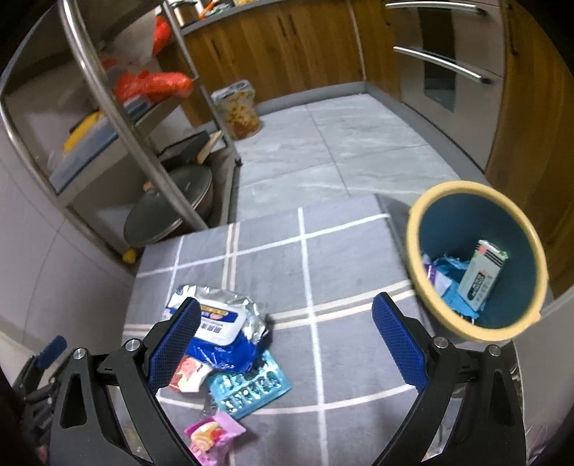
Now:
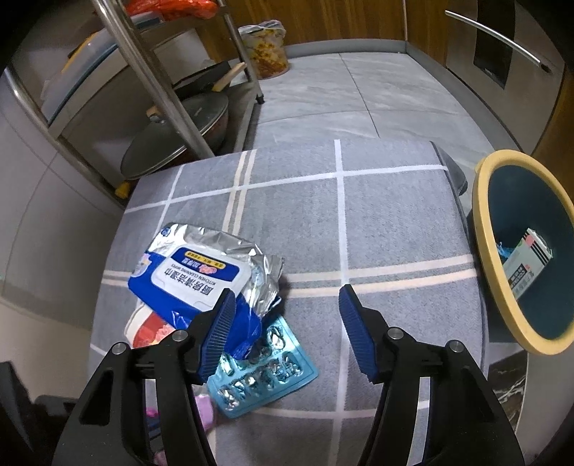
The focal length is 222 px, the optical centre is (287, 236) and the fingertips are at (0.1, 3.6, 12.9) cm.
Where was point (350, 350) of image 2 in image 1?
[322, 360]
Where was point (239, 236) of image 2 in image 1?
[235, 291]
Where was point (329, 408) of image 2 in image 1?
[312, 403]
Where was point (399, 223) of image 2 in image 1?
[347, 268]
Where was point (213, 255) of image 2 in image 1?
[218, 306]
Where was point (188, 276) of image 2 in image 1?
[202, 322]
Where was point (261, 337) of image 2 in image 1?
[257, 357]
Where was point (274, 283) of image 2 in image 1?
[262, 321]
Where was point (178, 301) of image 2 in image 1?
[198, 339]
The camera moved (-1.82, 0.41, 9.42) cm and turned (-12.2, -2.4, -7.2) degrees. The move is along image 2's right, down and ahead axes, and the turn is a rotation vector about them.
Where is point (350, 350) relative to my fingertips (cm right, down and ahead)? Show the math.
Same point in image 1: (322, 360)
Lens distortion: too large to triangulate
Estimated depth ≈ 16.2 cm
Right of the camera ≈ 5.3 cm
Down from the camera ≈ 9.5 cm
From the fingertips = (right, down, depth) - fingertips = (5.3, 9.5, 16.2) - (0.1, 3.6, 12.9) = (5.2, 5.9, 3.3) cm
Between the fingers? no
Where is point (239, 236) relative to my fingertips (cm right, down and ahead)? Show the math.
Same point in image 1: (235, 291)
Lens distortion: small
With the camera's turn undone = (235, 291) rotated by (12.2, 2.4, 7.2) degrees = (243, 236)
Disparity in x = 243 - 239 = 4 px, too small to triangulate
Estimated depth ≈ 24.1 cm
Right of the camera = (x - centre x) · depth / focal length = (239 - 287) · 24.1 / 222 = -5.2 cm
Down from the camera = (y - centre y) · depth / focal length = (236 - 236) · 24.1 / 222 = 0.0 cm
From the fingertips = (right, down, depth) - fingertips = (-5.2, 0.0, 24.1) - (0.1, 3.6, 12.9) = (-5.3, -3.6, 11.2) cm
Between the fingers? no
